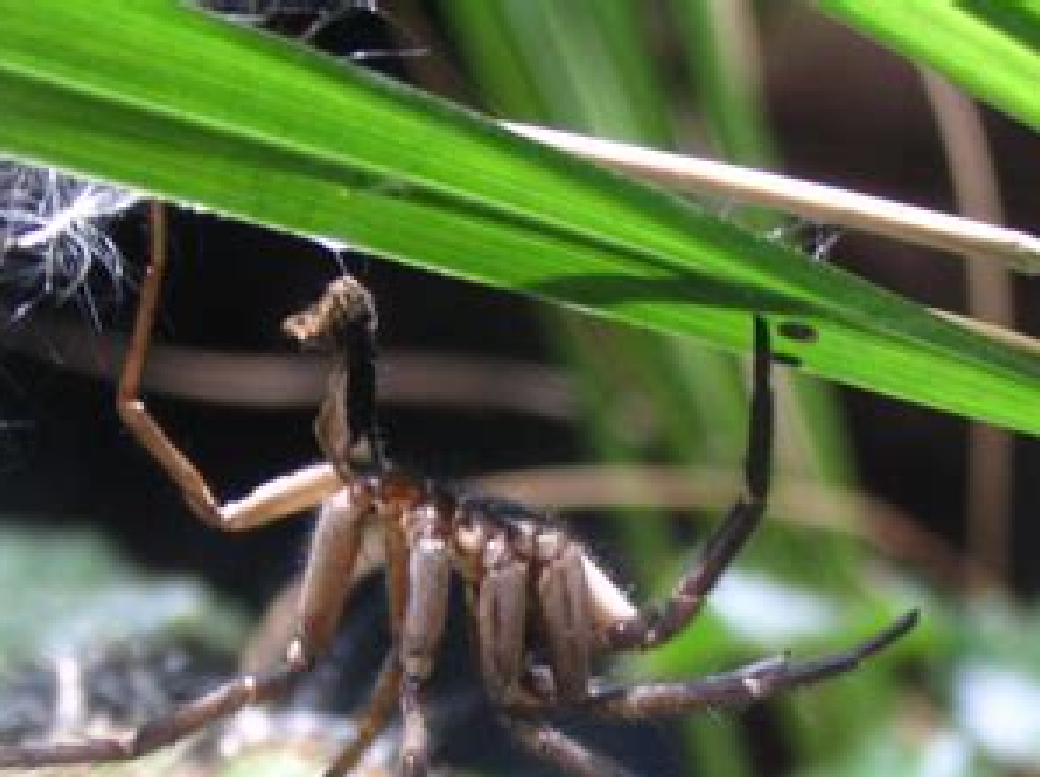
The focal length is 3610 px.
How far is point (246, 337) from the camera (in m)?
0.298
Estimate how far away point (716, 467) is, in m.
0.254
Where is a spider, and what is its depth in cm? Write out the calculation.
Position in the image: (425, 572)
Edge pixels: (131, 432), (880, 649)
Span in pixels = √((880 - 131)² + (649 - 432)²) = 780 px
Physical span ≈ 3.5 cm
Distance = focal length · physical span / span in pixels = 3610 · 3.5 / 780 = 16.2 cm
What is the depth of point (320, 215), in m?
0.133
